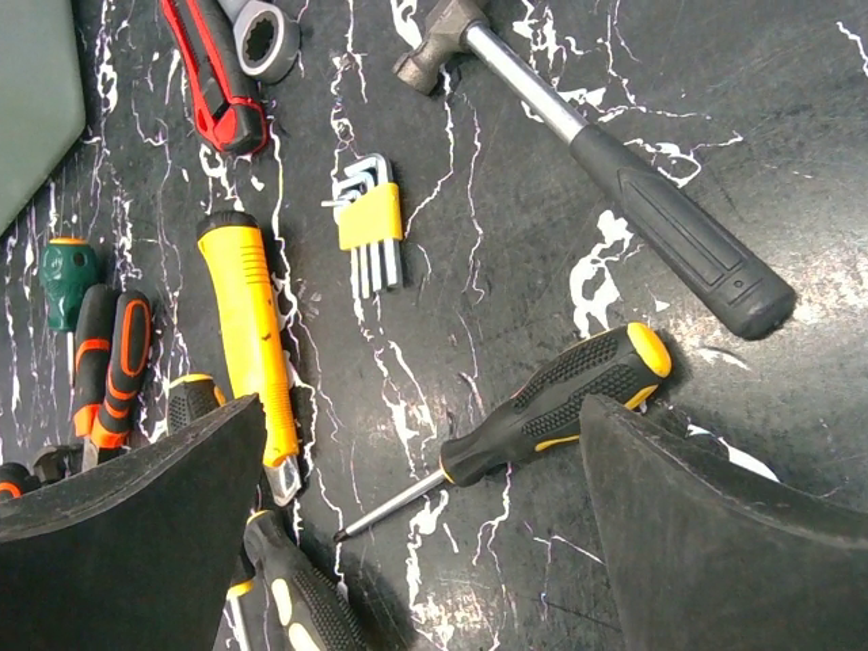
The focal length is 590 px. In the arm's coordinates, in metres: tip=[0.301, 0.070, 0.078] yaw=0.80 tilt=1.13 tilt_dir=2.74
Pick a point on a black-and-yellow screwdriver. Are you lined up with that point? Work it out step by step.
Black-and-yellow screwdriver: at (559, 399)
Where the gripper would land if it went straight down: (509, 406)
Error right in the picture ~ 0.018 m
Error up in the picture ~ 0.002 m
Picture right, in the arm's axes = (cos(yaw), sin(yaw)) = (cos(0.80), sin(0.80)) = (0.697, 0.717)
Picture up, in the arm's axes = (-sin(yaw), cos(yaw)) = (-0.717, 0.697)
Move = error right * picture right + error up * picture up = 0.018 * (0.697, 0.717) + 0.002 * (-0.717, 0.697) = (0.011, 0.014) m
Target = tip + move = (0.301, 0.070) + (0.011, 0.014) = (0.312, 0.084) m
Length of the move = sqrt(0.011**2 + 0.014**2) = 0.018 m
Lined up (within 0.02 m)? 0.018 < 0.02, so yes
